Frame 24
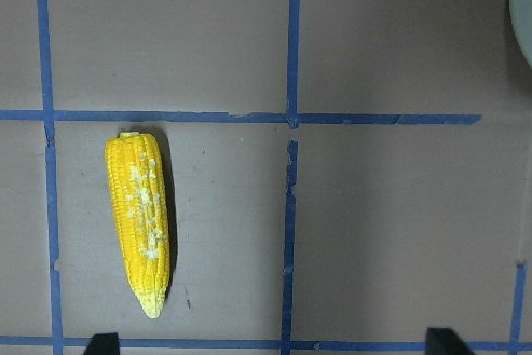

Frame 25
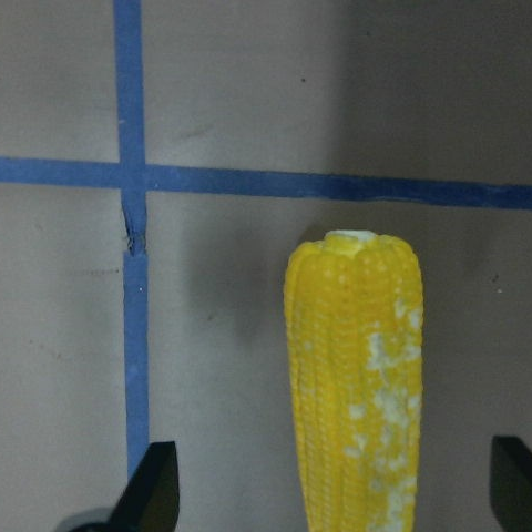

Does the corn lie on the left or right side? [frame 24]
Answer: left
